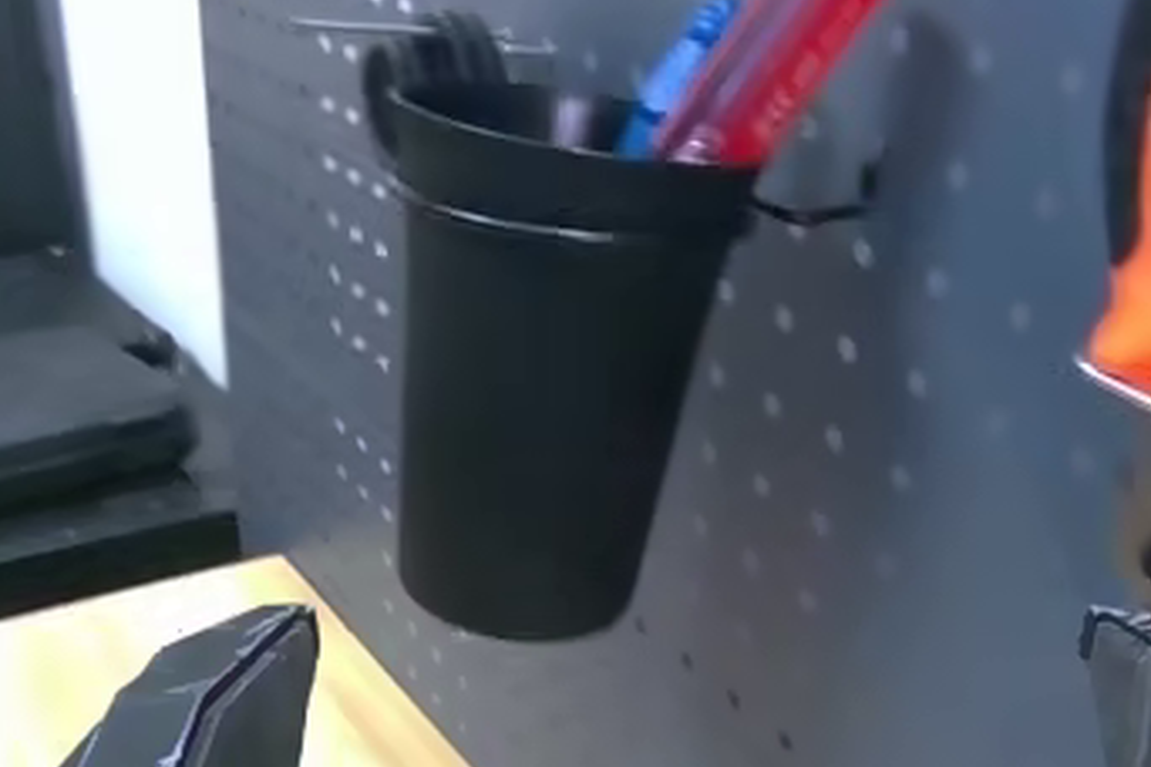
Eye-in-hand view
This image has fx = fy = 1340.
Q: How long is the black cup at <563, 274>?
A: Maybe 136mm.
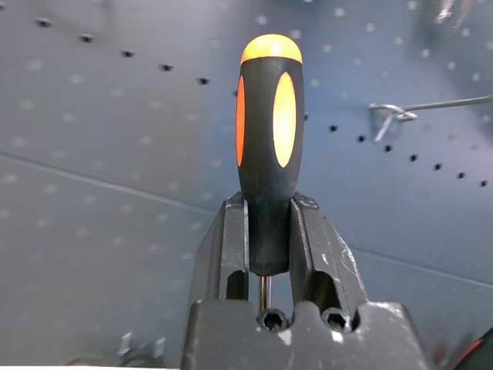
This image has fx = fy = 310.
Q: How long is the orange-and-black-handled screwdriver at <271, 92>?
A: Maybe 87mm.
